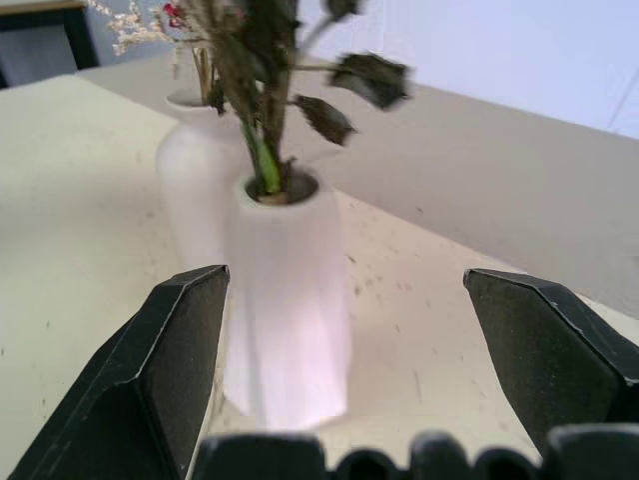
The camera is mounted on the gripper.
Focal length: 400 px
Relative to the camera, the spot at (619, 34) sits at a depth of 49.6 centimetres.
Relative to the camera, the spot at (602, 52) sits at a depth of 51.4 centimetres.
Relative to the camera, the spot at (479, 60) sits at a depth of 60.7 centimetres.
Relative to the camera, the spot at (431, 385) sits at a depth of 25.4 centimetres.
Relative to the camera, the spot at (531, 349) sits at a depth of 7.7 centimetres.
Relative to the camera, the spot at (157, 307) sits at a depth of 7.0 centimetres.
